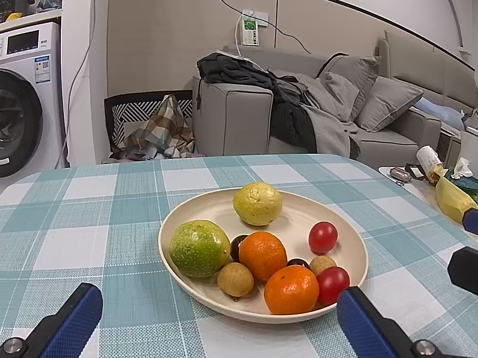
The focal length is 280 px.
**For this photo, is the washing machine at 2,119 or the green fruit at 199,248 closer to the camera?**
The green fruit.

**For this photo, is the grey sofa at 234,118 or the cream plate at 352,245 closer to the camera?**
The cream plate.

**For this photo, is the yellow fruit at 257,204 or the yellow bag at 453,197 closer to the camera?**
The yellow fruit.

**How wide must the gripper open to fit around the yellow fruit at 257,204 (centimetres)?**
5.0 centimetres.

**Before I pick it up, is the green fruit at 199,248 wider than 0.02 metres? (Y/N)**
Y.

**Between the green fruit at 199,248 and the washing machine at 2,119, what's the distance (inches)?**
55.7 inches.

